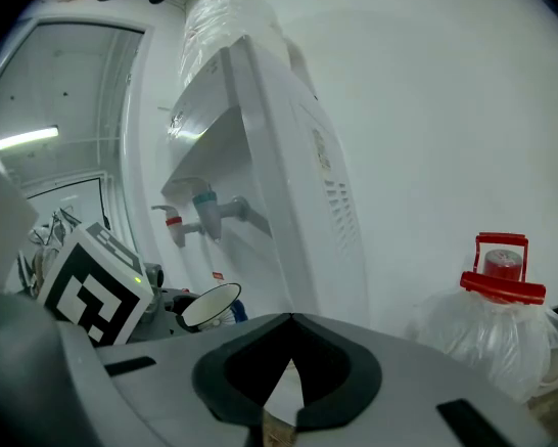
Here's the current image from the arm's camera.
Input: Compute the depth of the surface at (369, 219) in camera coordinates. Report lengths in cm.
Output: Somewhere near 31.4cm.
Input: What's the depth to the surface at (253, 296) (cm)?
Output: It's 21.1cm away.
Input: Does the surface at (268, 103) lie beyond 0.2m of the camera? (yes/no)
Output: No.
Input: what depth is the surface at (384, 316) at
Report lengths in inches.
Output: It's 12.2in away.
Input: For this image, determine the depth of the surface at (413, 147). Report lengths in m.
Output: Depth: 0.234m.
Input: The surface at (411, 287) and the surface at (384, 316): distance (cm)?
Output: About 10.7cm apart.
